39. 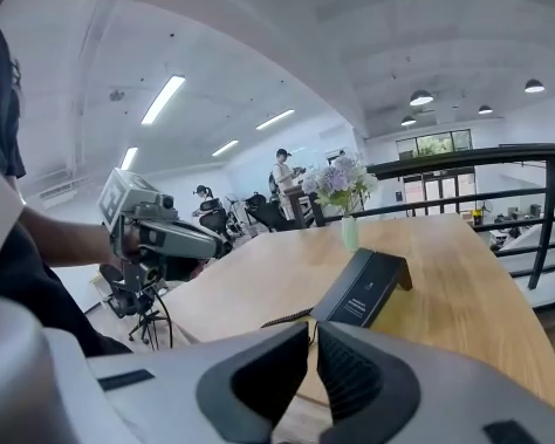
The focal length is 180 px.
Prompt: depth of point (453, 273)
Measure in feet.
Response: 0.9ft

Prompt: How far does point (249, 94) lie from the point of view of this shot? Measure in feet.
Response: 12.5ft

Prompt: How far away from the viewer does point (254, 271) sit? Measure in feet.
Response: 2.3ft

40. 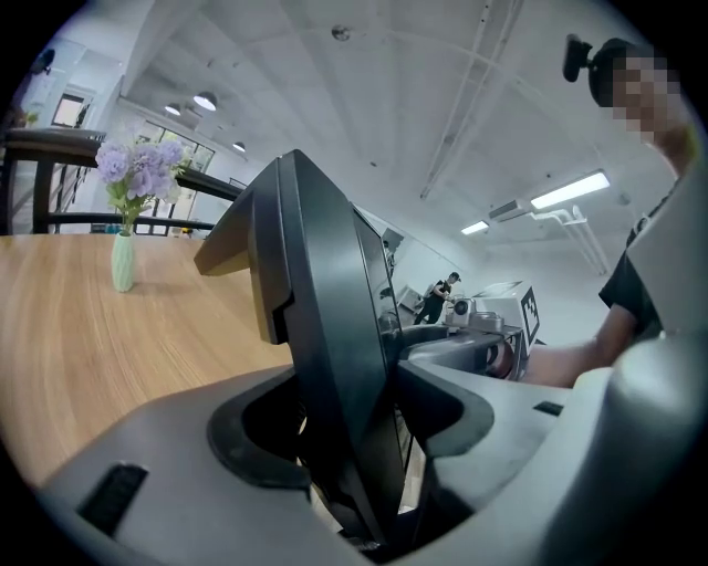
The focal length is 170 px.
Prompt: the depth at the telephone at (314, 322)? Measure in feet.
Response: 0.2ft

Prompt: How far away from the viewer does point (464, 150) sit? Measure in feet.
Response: 6.7ft

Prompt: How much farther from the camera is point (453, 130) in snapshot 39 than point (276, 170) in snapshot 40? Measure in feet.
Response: 11.5ft

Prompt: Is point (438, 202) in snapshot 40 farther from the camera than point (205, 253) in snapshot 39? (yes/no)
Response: yes

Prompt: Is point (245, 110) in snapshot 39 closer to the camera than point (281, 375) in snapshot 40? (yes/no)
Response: no

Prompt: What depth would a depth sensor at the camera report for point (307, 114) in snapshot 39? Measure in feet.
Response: 14.1ft

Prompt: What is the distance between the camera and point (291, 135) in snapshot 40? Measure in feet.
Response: 13.1ft

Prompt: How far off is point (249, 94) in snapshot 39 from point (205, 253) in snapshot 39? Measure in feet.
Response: 15.6ft

